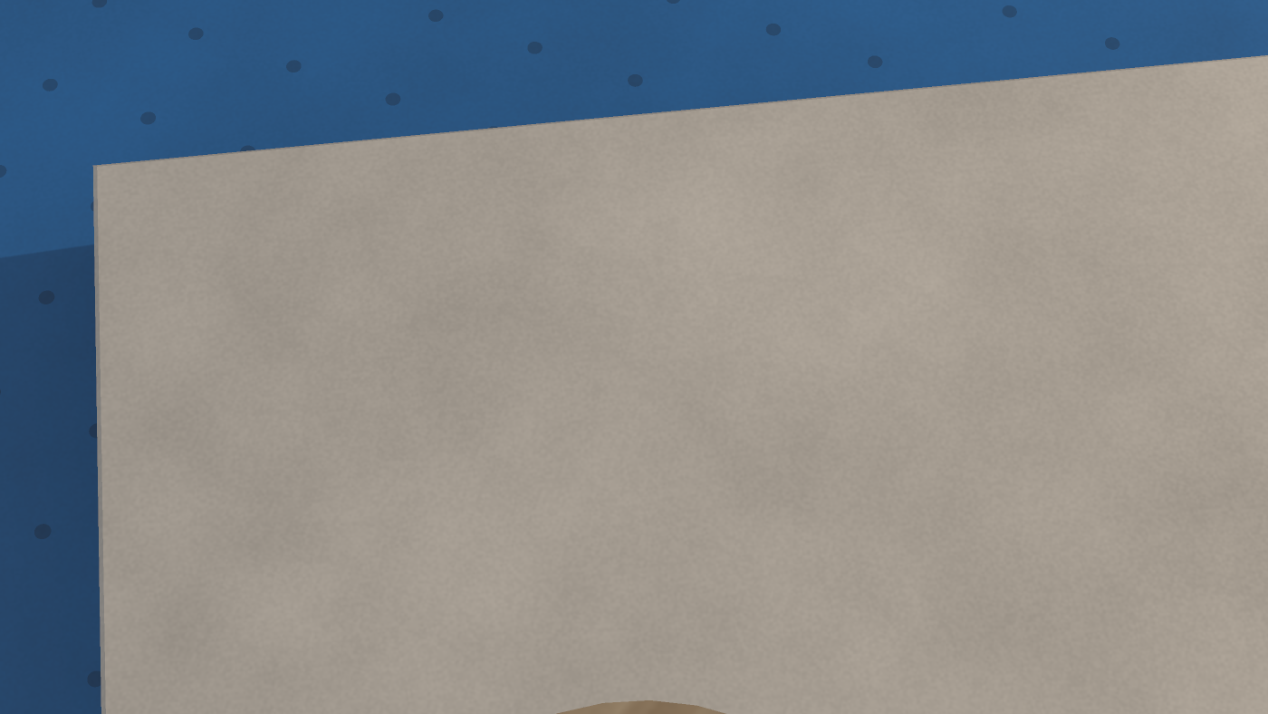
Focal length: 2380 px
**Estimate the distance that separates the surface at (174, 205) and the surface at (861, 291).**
11.2 centimetres

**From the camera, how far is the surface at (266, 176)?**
38.8 centimetres

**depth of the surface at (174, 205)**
38.5 centimetres

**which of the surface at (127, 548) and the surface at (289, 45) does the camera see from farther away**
the surface at (289, 45)

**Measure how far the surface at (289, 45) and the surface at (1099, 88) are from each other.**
14.4 centimetres

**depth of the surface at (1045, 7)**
43.5 centimetres

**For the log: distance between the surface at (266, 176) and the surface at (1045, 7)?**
14.7 centimetres

